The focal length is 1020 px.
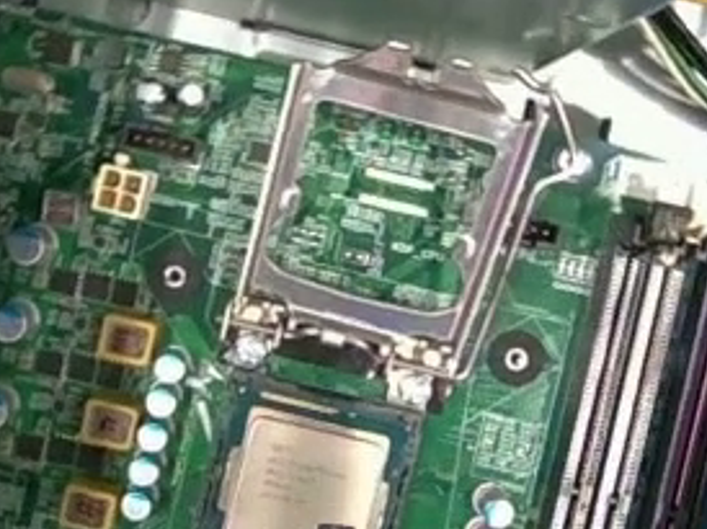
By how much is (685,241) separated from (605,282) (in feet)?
0.06

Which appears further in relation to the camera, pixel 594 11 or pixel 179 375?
pixel 179 375

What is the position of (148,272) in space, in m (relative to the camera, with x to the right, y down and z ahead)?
(-0.044, 0.002, 0.218)

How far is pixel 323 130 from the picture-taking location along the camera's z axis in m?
0.22

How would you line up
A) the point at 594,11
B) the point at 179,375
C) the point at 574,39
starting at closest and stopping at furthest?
1. the point at 594,11
2. the point at 574,39
3. the point at 179,375

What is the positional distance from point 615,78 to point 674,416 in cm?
7.4

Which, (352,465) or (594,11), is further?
(352,465)

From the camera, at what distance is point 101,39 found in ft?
0.70

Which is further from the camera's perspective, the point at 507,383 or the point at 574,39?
the point at 507,383

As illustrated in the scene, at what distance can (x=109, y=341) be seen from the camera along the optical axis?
211mm

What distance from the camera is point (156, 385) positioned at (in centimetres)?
21.5

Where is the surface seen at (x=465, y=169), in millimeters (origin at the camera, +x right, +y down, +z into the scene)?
(24, -21, 222)

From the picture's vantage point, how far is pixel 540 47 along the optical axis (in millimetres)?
182

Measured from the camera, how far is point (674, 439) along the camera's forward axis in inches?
8.71

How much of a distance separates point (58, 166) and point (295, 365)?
6.7cm

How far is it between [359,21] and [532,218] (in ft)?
0.19

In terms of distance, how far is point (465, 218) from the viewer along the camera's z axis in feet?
0.73

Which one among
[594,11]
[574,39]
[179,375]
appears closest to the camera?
[594,11]

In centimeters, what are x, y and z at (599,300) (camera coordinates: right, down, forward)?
(5.2, 0.7, 22.4)

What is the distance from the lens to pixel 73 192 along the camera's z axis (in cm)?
21.6

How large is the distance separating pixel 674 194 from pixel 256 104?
0.09 metres

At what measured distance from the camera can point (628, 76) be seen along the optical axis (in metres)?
0.23
